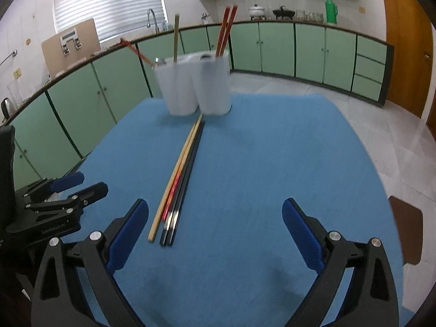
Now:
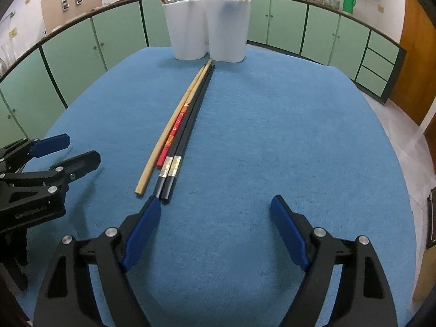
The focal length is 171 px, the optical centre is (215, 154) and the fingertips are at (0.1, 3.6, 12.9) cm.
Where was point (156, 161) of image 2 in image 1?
[161, 216]
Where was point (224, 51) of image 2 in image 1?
[212, 105]
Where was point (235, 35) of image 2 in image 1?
[218, 89]
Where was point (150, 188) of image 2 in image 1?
[158, 236]
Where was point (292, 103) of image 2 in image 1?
[277, 148]
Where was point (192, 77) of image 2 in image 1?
[185, 136]
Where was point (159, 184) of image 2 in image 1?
[164, 233]
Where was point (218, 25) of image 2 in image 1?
[202, 83]
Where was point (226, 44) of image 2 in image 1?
[212, 98]
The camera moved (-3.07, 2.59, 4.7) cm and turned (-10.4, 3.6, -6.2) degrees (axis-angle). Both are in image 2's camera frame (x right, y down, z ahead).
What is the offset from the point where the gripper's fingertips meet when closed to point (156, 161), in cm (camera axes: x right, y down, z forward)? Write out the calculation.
Same point in image 1: (161, 216)
Lens distortion: too large to triangulate
Estimated depth ≈ 15.1 cm
Right of the camera ≈ -5.4 cm
Down from the camera ≈ 0.6 cm
Offset = (right, down, depth) - fingertips = (-5.4, 0.6, 15.1) - (0.1, 3.6, 12.9) = (-5.5, -3.0, 2.2) cm
Between the fingers? no
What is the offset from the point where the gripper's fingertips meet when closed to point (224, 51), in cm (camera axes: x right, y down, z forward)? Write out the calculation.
Same point in image 1: (212, 105)
Lens distortion: too large to triangulate
Estimated depth ≈ 26.6 cm
Right of the camera ≈ 1.7 cm
Down from the camera ≈ -18.6 cm
Offset = (right, down, depth) - fingertips = (1.7, -18.6, 26.6) - (0.1, 3.6, 12.9) = (1.6, -22.2, 13.7) cm
Between the fingers? no
